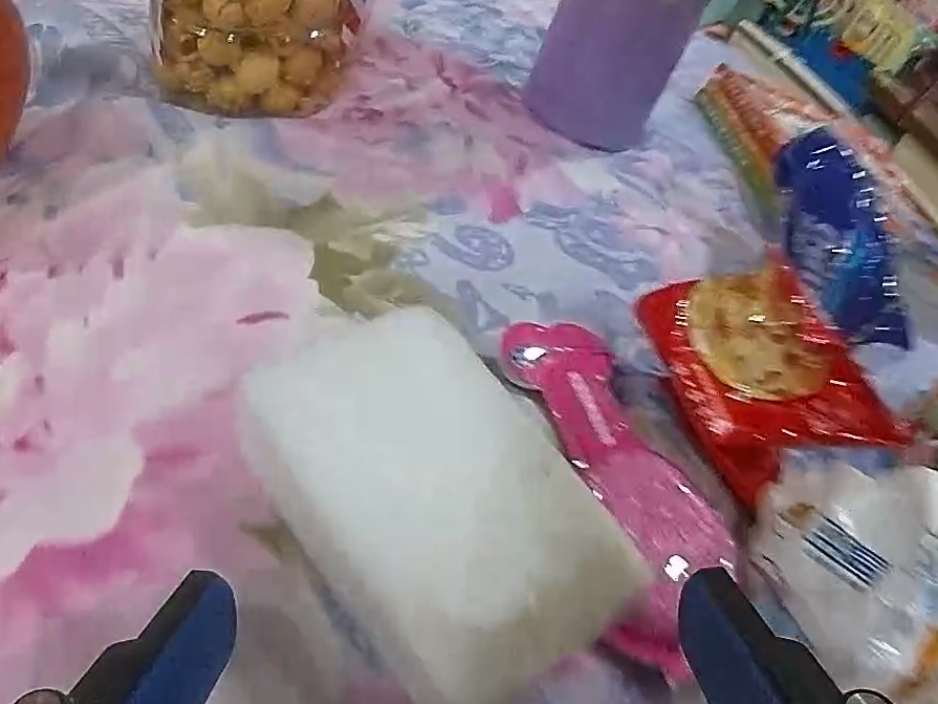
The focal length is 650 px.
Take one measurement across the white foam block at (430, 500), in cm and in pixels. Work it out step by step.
Actual size ≈ 5.3 cm
Edges: (322, 579), (544, 418)
Size in the image = sqrt((544 - 322)^2 + (579 - 418)^2) = 274 px
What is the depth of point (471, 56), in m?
0.30
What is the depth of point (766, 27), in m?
1.43
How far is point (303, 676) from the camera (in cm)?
11.8
